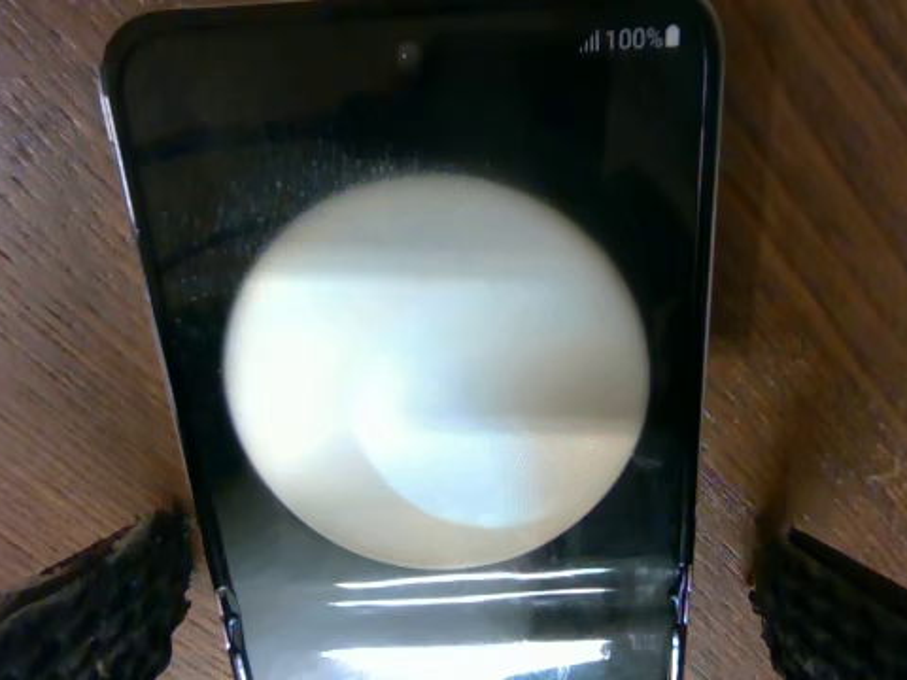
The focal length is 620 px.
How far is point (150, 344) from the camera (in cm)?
9.0
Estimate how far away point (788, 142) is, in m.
0.08
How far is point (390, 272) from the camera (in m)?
0.08
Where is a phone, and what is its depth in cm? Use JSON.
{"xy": [297, 112], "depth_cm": 7.5}
